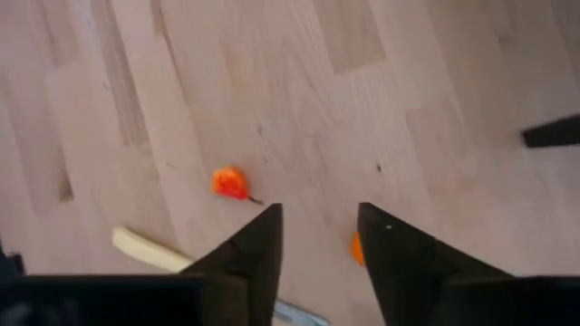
distance camera to the point at <453, 40> (cm) = 26
depth offset the point at <4, 154> relative to the point at <459, 245> (cm) = 5
which farther the point at <42, 141> or the point at <554, 234> = point at <42, 141>
distance between the point at <42, 141> and the point at <130, 173> (cm) = 10
